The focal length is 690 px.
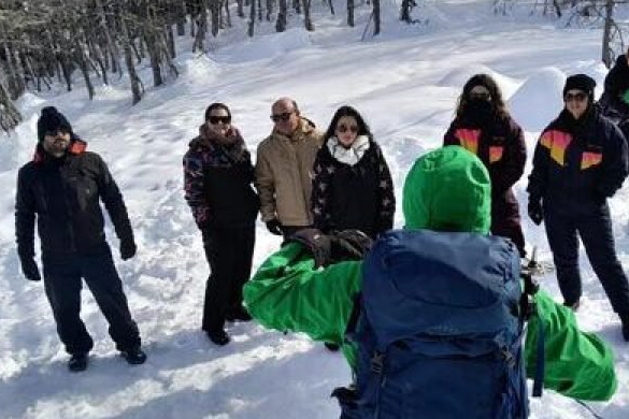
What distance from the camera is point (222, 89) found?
2660 cm

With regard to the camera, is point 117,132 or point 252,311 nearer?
point 252,311

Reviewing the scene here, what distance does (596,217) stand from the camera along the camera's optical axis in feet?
16.2

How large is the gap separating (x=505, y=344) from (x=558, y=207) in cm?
351

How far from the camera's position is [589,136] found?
4854 millimetres

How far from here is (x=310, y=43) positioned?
3553cm

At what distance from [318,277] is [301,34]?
115 ft

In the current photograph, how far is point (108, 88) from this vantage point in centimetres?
3611

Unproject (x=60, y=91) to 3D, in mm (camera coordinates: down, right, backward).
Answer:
(-7148, -15466, -44099)

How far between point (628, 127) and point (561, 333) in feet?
19.4

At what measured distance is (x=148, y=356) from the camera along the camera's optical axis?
17.8 ft

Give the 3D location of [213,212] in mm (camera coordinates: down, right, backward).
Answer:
(25, -771, -5379)

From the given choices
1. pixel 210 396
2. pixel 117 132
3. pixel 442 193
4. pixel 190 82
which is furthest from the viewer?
pixel 190 82

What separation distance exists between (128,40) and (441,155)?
30.5 m

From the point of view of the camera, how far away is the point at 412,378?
74.9 inches

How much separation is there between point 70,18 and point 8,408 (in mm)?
37359

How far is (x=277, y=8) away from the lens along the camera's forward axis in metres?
49.6

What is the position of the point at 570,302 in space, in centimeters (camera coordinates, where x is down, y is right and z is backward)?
(75, 208, -545)

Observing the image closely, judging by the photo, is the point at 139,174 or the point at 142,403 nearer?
the point at 142,403

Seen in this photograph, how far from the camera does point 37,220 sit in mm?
5361

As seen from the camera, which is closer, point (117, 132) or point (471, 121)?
point (471, 121)

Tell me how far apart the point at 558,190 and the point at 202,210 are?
269 centimetres

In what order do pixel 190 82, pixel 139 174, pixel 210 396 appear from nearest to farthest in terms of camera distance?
pixel 210 396 → pixel 139 174 → pixel 190 82
